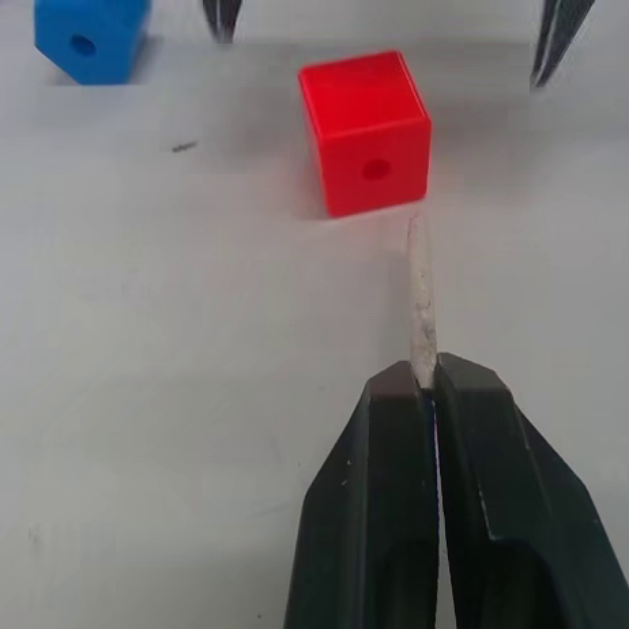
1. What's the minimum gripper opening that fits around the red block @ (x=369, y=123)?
Probably around 2.9 cm.
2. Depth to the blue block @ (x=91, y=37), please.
It's 17.0 cm away.
